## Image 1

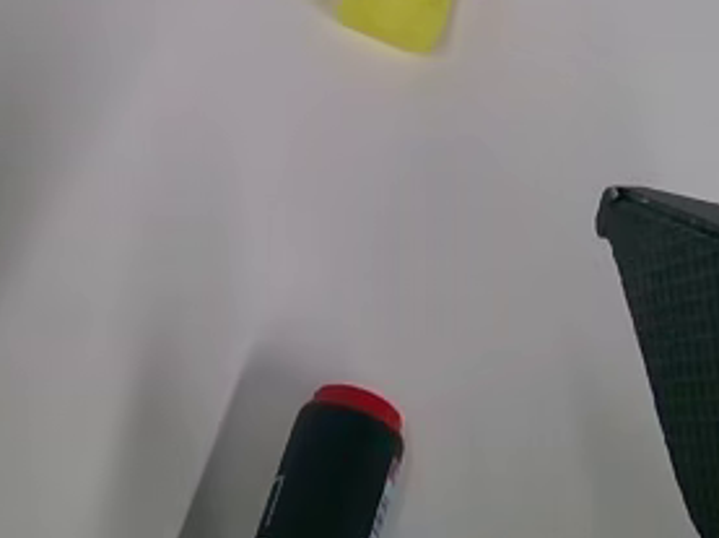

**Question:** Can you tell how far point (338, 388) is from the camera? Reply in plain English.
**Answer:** Seen from the camera, point (338, 388) lies at a depth of 192 mm.

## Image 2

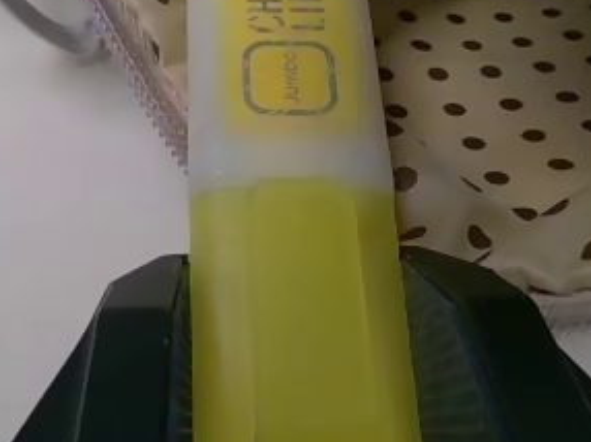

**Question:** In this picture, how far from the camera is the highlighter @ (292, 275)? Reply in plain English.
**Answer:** The camera sees the highlighter @ (292, 275) at a depth of 91 mm.

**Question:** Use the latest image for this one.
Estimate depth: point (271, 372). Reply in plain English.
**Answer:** Point (271, 372) lies at roughly 87 mm from the camera.

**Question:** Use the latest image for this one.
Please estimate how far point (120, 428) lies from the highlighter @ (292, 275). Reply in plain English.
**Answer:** Point (120, 428) and the highlighter @ (292, 275) sit about 32 mm from each other.

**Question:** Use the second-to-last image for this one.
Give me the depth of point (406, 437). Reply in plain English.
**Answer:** As far as I can tell, point (406, 437) is 202 mm from the camera.

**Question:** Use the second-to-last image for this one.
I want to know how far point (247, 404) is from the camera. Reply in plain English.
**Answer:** The photo places point (247, 404) at a depth of 197 mm.

